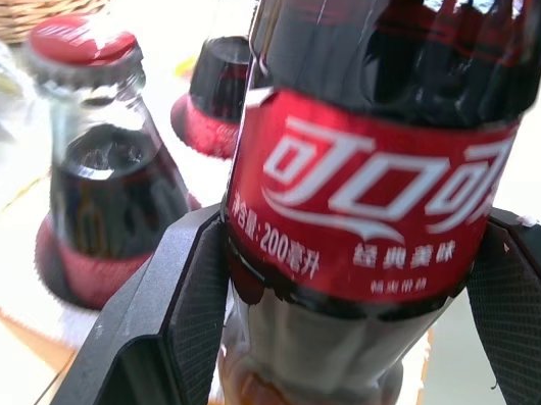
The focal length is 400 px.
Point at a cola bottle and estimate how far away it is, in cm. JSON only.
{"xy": [341, 214], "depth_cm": 6.2}
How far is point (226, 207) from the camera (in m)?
0.081
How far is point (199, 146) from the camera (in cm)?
20.1
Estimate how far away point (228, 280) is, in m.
0.091
